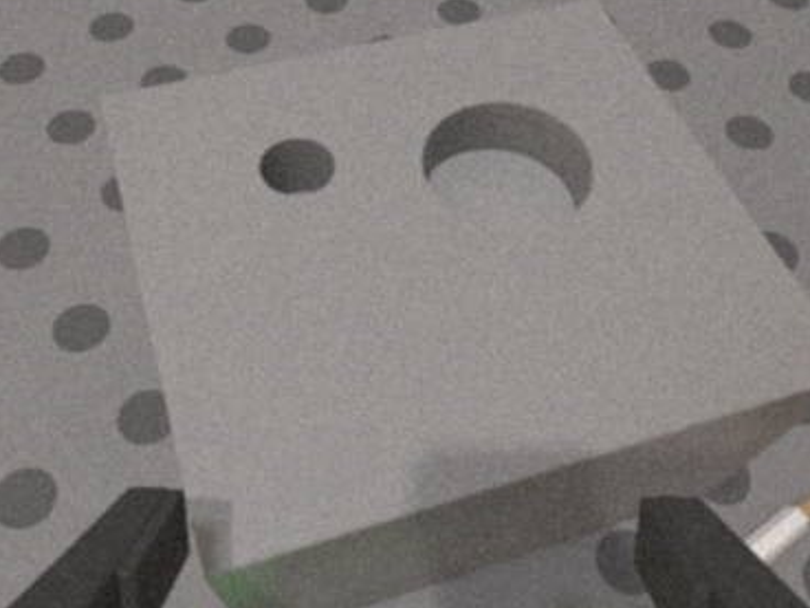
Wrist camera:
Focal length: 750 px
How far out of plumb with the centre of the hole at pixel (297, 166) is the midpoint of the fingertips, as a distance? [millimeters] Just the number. 91
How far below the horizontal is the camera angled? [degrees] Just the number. 57
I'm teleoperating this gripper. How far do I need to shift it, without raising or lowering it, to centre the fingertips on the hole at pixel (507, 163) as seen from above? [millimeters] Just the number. 94
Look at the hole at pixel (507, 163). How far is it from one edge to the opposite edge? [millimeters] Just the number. 39
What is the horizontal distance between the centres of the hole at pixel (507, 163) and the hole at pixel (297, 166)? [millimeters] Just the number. 48
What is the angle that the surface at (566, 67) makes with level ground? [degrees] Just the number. 0
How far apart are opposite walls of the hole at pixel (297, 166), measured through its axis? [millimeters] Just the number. 17
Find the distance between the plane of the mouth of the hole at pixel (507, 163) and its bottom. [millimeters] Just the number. 16
